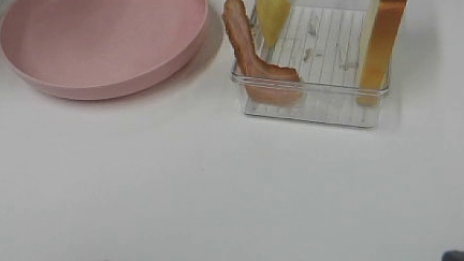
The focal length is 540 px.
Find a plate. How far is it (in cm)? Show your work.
Position in the image: (104, 29)
Endpoints: (1, 47), (207, 12)
Size in pixels = √((207 - 1)² + (47 - 12)²) = 209 px
Real size ≈ 19.8 cm
Depth = focal length · real size / size in pixels = 540 · 19.8 / 209 = 51.2 cm
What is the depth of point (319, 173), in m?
0.44
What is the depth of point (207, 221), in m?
0.41
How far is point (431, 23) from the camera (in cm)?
56.0
